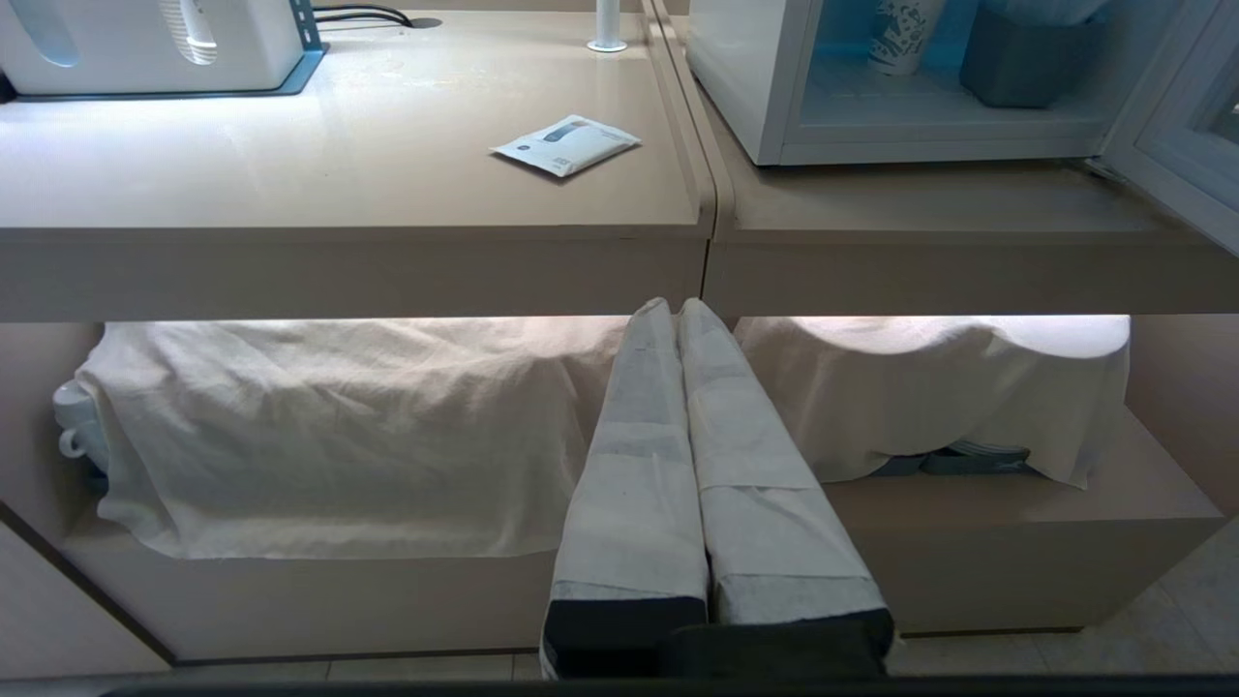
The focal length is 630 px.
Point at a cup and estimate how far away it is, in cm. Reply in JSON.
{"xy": [901, 27], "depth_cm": 63.9}
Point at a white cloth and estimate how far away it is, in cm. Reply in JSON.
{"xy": [888, 385], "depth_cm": 83.9}
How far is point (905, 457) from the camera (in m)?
0.950
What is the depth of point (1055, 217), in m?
0.571
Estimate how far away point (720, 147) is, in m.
0.650
